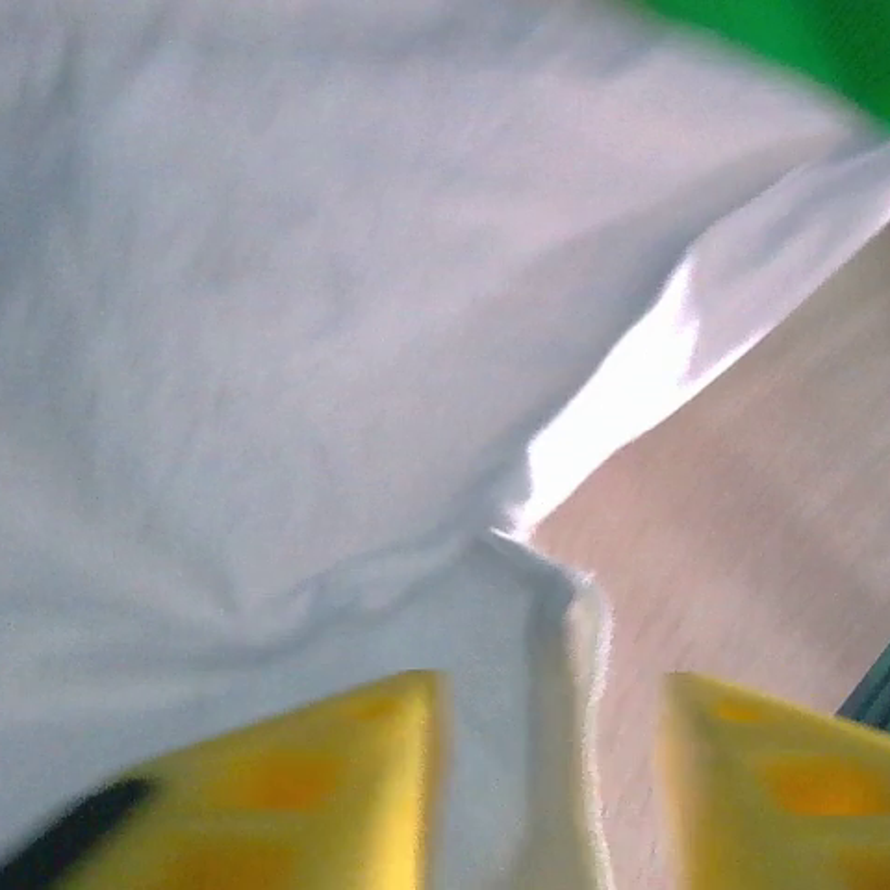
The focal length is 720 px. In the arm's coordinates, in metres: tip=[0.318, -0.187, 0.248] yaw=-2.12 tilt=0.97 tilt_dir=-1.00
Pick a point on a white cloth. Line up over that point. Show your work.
White cloth: at (293, 258)
Going straight down, the gripper lands at: (231, 712)
Offset right in the image ≈ -0.006 m, ignoring height (the point only appears right of the landing spot because of the viewpoint)
Offset up in the image ≈ 0.206 m
Image right, in the arm's axes = (cos(yaw), sin(yaw)) = (cos(-2.12), sin(-2.12)) = (-0.522, -0.853)
Image up, in the arm's axes = (-sin(yaw), cos(yaw)) = (0.853, -0.522)
Move = offset right * image right + offset up * image up = -0.006 * (-0.522, -0.853) + 0.206 * (0.853, -0.522) = (0.179, -0.102) m
Target = tip + move = (0.318, -0.187) + (0.179, -0.102) = (0.497, -0.289) m
Length of the move = sqrt(0.179^2 + (-0.102)^2) = 0.206 m
Lined up to begin with (within 0.02 m)? 0.206 >= 0.02, so no
